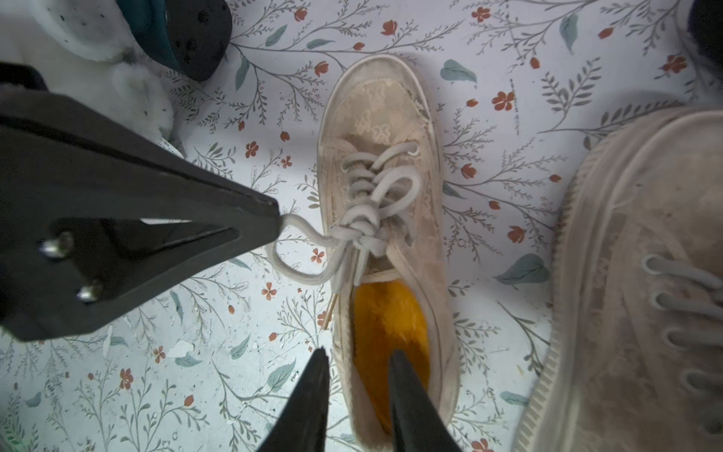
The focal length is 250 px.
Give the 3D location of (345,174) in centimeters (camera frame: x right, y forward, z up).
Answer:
(-0.9, 17.0, 2.9)

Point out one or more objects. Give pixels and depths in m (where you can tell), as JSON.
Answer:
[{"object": "shoe", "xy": [381, 129], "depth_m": 0.185}, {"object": "orange fleecy insole", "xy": [387, 328]}, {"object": "lace", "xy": [302, 279]}]

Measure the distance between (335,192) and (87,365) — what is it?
33.6 cm

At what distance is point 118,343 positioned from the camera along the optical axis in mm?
266

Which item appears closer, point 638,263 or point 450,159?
point 638,263

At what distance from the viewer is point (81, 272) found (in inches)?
3.14

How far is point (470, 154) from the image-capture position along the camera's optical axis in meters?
0.204

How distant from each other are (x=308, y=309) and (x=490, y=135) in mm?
200

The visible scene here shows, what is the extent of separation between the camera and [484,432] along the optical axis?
16.9cm

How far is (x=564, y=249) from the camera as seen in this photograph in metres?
0.156

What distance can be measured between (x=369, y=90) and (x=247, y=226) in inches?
5.22

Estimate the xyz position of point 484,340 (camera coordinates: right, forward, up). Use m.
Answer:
(0.089, 0.178, -0.078)

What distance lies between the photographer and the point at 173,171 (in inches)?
3.14

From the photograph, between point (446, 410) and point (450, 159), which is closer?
point (446, 410)

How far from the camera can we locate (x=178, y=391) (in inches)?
9.31

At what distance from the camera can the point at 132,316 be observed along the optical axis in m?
0.267

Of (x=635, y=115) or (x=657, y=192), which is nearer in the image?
(x=657, y=192)

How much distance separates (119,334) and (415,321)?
0.321 meters
